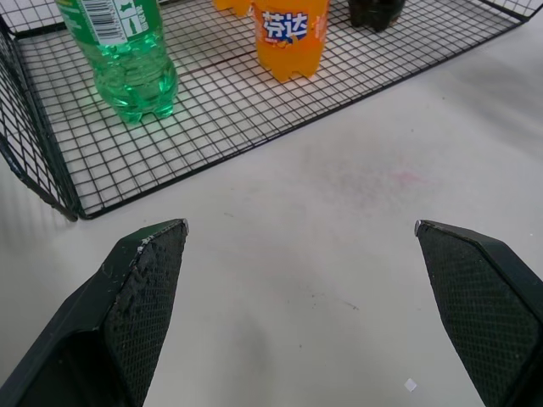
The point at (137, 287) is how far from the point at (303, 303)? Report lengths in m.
approx. 0.12 m

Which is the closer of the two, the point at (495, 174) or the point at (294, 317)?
the point at (294, 317)

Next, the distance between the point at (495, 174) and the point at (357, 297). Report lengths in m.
approx. 0.14 m

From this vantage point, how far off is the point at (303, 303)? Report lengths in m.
approx. 0.18 m

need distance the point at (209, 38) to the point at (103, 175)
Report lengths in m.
approx. 0.19 m

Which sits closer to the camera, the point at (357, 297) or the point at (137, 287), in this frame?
the point at (137, 287)

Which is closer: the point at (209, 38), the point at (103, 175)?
the point at (103, 175)

